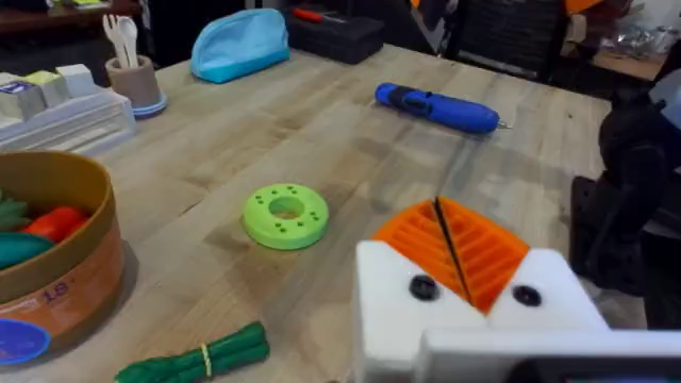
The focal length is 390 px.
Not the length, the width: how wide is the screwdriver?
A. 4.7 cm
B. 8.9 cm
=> A
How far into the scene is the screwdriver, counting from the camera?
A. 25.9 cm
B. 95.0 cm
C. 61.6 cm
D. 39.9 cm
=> C
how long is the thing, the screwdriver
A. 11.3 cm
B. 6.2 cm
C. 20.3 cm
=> C
